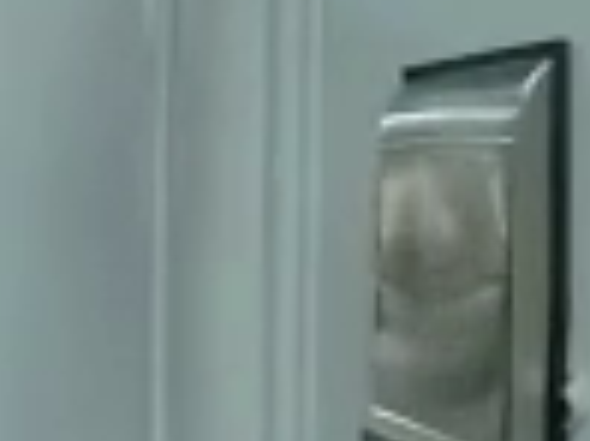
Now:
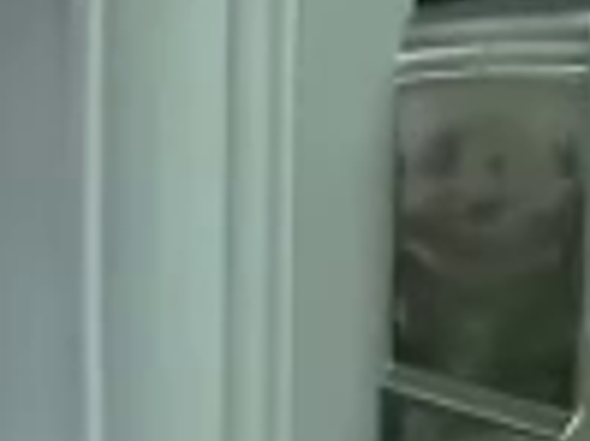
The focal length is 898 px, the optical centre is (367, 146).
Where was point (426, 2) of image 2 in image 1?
[409, 79]
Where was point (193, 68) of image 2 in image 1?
[239, 137]
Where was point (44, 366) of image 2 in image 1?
[140, 403]
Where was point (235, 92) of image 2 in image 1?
[272, 159]
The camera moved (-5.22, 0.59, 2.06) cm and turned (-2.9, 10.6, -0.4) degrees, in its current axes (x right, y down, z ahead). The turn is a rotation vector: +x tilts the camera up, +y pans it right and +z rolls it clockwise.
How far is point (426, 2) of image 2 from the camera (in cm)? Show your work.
Same point in image 1: (409, 79)
Lens distortion: small
Corrected for the turn = (409, 79) rotated by (2.9, -10.6, 0.4) degrees = (242, 32)
Shift in x = 242 - 426 = -184 px
Pixels from centre = 242 - 367 = -125 px
Depth = (focal length · move right - pixels from centre · move ahead) / shift = (898 · (-5.22) - (-125) · 2.06) / (-184) = (-4687.56 - (-257.5)) / (-184) = -4430.06 / (-184) = 24.1 cm
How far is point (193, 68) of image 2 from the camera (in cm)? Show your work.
Same point in image 1: (239, 137)
Lens distortion: small
Corrected for the turn = (239, 137) rotated by (2.9, -10.6, 0.4) degrees = (63, 88)
Shift in x = 63 - 193 = -130 px
Pixels from centre = 63 - 367 = -304 px
Depth = (focal length · move right - pixels from centre · move ahead) / shift = (898 · (-5.22) - (-304) · 2.06) / (-130) = (-4687.56 - (-626.24)) / (-130) = -4061.32 / (-130) = 31.2 cm
